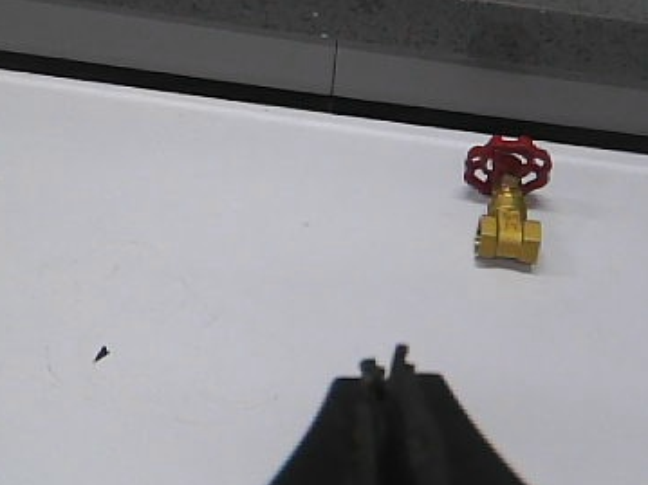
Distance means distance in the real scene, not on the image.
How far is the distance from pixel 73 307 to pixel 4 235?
0.225ft

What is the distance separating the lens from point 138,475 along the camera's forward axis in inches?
15.08

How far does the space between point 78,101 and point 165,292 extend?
0.616ft

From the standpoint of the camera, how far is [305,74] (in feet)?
1.922

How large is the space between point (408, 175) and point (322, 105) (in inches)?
3.48

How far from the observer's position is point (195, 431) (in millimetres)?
401

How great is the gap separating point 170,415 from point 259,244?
0.123 m

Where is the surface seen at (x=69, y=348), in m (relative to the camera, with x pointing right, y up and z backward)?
(-0.121, -0.051, -0.433)

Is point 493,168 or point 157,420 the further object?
point 493,168

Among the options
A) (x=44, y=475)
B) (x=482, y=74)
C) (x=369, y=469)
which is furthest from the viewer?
(x=482, y=74)

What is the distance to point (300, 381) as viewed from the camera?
42.7 cm

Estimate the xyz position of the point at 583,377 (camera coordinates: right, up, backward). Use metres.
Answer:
(0.131, -0.068, -0.439)

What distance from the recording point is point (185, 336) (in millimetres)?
443

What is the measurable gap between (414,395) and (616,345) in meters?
0.371

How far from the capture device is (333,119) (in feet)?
1.955

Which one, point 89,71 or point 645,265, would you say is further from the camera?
point 89,71

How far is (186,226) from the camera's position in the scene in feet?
1.653

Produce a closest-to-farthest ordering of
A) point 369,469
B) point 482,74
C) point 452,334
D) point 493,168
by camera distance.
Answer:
point 369,469 → point 452,334 → point 493,168 → point 482,74

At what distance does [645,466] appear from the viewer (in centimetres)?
40.1

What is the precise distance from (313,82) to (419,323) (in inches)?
8.11

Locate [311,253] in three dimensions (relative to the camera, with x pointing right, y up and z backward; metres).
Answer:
(-0.007, -0.006, -0.494)

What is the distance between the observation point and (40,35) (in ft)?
1.949
